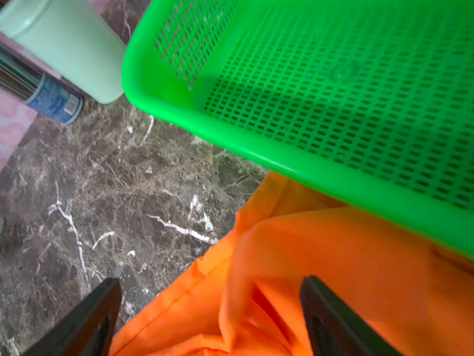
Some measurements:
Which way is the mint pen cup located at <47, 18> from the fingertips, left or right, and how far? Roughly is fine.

Looks like 8 inches to the left.

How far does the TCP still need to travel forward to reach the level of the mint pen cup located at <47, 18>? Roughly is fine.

It's 9 inches.

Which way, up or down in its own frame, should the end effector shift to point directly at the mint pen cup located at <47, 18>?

It's up in the gripper's frame.

